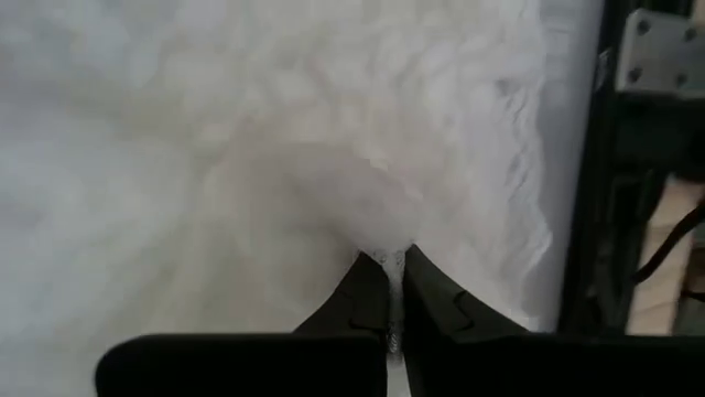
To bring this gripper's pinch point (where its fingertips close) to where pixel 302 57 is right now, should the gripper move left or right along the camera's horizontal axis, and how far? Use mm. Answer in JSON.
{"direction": "left", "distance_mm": 35}

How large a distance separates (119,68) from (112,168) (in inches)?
1.60

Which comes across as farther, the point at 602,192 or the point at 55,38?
the point at 602,192

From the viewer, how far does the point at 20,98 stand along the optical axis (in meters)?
0.131

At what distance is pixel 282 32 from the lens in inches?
6.29

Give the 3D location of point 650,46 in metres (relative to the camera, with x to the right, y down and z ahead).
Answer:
(0.195, -0.100, 0.233)

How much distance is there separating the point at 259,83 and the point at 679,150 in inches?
9.53

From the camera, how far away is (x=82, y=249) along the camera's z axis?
0.149 m

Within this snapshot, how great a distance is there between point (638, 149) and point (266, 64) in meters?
0.232

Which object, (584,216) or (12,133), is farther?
(584,216)

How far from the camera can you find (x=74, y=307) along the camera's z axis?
15.1 cm

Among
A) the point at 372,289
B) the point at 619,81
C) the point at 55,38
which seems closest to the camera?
the point at 372,289

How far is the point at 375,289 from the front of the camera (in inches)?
2.91

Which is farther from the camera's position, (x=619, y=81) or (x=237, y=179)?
(x=619, y=81)

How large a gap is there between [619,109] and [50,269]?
32.5 centimetres

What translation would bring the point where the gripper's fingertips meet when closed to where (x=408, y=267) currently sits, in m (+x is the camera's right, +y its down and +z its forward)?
(0.003, -0.002, -0.023)

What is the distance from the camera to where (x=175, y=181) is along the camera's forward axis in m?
0.161

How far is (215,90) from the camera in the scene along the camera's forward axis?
155mm

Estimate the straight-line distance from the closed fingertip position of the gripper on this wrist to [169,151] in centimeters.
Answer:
11.2

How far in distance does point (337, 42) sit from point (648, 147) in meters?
0.203

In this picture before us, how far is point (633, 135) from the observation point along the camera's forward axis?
0.229m

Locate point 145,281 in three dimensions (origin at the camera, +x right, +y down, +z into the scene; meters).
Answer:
(-0.094, 0.037, 0.160)

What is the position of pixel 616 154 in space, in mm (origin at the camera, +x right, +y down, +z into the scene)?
(174, -30, 235)

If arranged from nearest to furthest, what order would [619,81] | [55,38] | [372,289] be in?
[372,289] < [55,38] < [619,81]

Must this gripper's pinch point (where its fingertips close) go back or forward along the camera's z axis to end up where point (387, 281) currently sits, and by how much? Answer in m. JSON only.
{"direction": "back", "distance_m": 0.030}

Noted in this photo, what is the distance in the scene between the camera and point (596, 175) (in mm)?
238

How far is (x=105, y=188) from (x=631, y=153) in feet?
0.974
